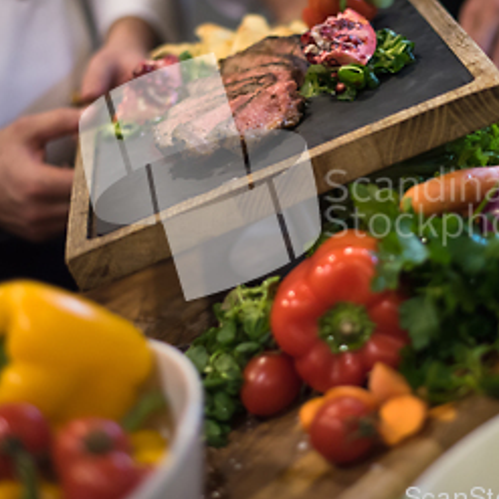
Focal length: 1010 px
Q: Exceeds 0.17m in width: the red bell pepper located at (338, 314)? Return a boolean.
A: False
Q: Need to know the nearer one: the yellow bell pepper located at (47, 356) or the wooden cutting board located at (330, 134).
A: yellow bell pepper
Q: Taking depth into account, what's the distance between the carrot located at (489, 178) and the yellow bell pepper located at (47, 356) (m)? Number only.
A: 0.320
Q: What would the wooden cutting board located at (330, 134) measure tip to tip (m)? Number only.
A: 0.324
